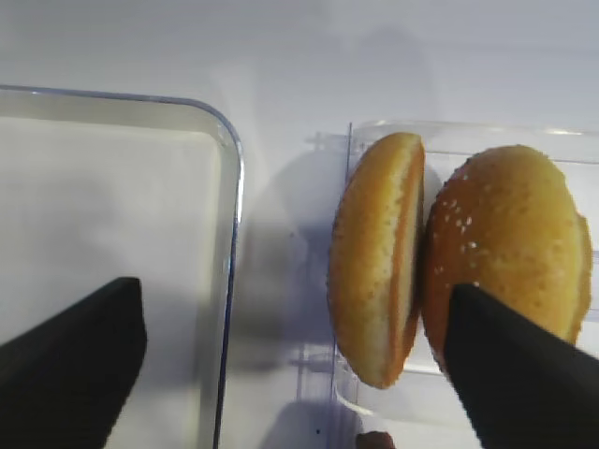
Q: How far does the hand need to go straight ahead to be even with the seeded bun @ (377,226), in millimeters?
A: About 23 mm.
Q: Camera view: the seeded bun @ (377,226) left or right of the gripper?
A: Confirmed: right.
